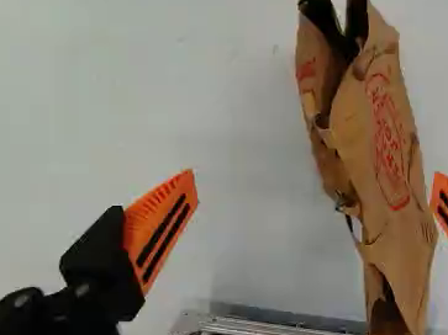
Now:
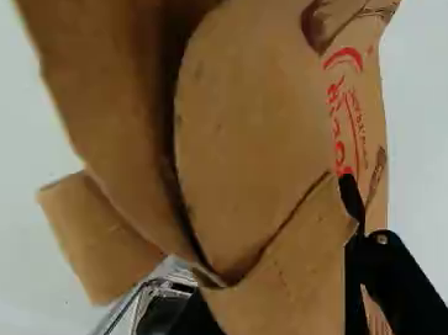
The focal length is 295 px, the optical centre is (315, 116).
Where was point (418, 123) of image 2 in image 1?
out of view
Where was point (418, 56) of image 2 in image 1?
[436, 54]
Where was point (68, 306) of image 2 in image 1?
out of view
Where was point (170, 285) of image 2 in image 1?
out of view
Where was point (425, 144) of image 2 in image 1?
out of view
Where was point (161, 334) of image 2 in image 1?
out of view
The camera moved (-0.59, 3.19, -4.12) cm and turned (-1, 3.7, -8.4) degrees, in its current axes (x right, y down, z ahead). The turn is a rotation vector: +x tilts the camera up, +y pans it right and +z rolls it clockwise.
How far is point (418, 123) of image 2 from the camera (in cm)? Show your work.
Match in image 1: out of view, so can't triangulate
Estimated depth ≈ 63.0 cm
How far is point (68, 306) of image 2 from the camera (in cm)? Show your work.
Match in image 1: out of view, so can't triangulate
Estimated depth ≈ 66.8 cm
